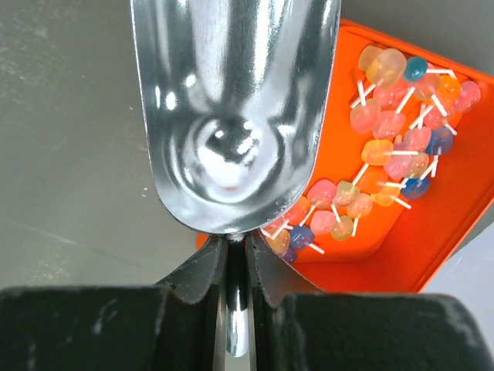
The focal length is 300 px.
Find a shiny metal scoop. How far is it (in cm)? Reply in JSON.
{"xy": [235, 71], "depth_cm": 10.6}
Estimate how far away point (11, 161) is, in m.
0.165
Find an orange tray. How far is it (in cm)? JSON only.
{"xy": [398, 247], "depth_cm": 27.8}
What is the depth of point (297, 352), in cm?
2.9
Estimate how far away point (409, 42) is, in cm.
19.3
